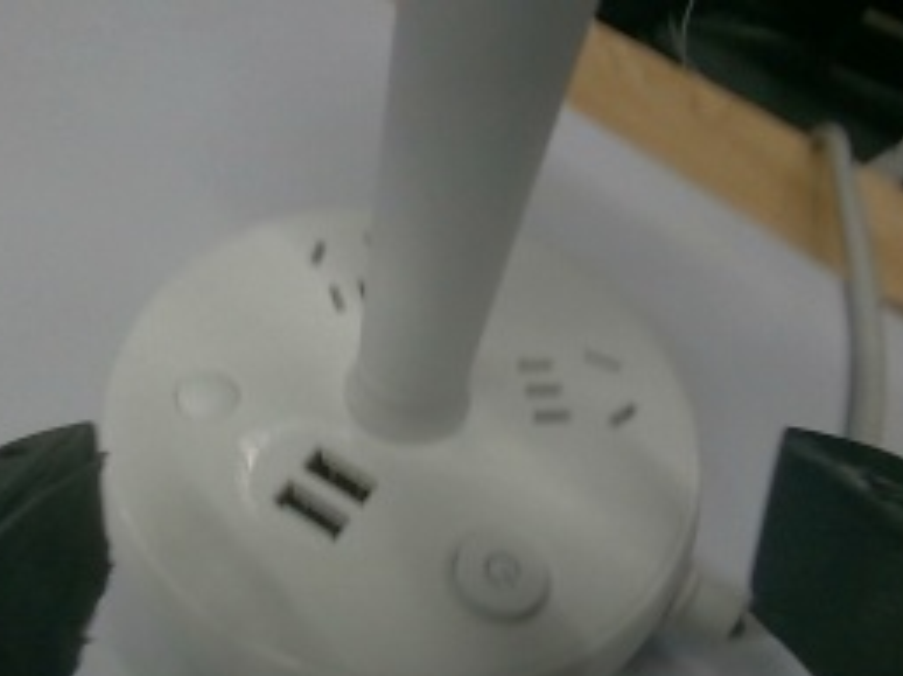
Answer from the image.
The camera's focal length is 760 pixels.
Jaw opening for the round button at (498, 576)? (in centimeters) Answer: 1.5cm
